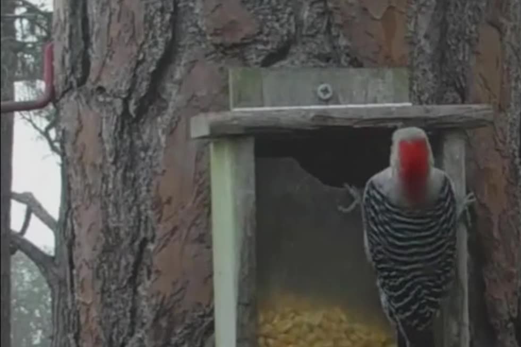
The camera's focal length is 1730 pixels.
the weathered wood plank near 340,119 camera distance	1.313 m
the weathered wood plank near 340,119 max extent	0.230 m
